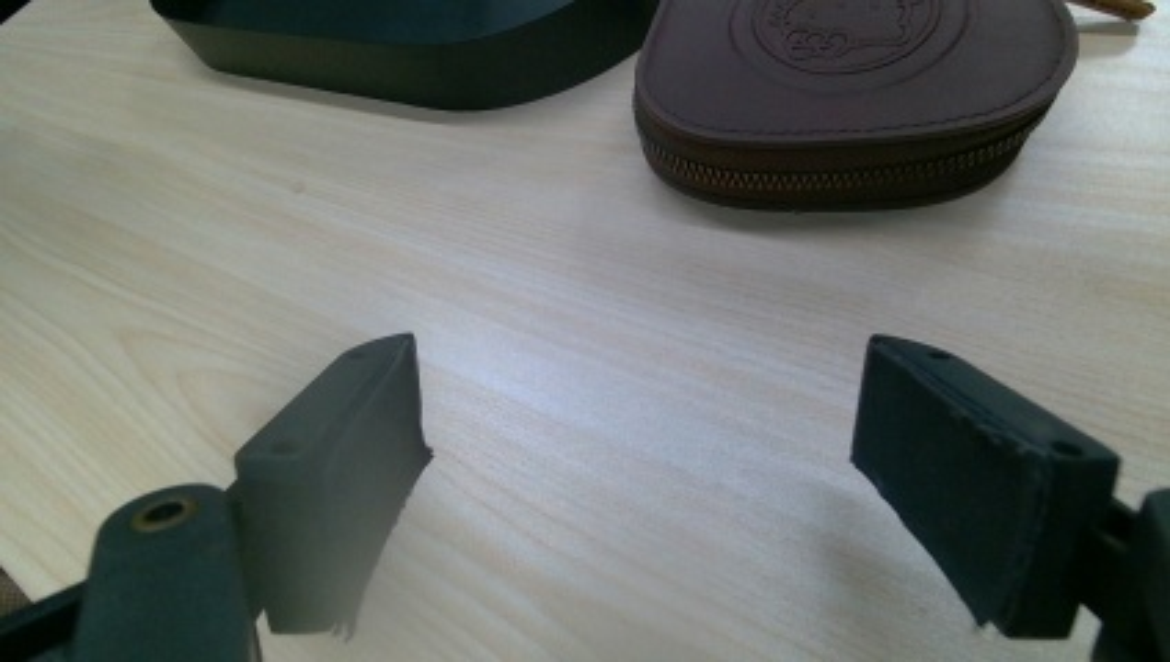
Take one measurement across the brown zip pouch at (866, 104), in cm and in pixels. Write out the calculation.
Real size: about 9.8 cm
Edge pixels: (636, 104), (1049, 104)
Size in the image = 1049 - 636 = 413 px
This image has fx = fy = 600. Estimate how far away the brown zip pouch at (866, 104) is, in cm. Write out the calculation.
Depth = focal length * real size / size in the image = 600 * 9.8 / 413 = 14.2 cm
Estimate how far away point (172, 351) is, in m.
0.203
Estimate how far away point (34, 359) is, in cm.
21.9
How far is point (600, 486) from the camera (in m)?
0.143
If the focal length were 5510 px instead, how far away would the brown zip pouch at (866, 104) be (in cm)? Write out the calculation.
Depth = focal length * real size / size in the image = 5510 * 9.8 / 413 = 130.7 cm
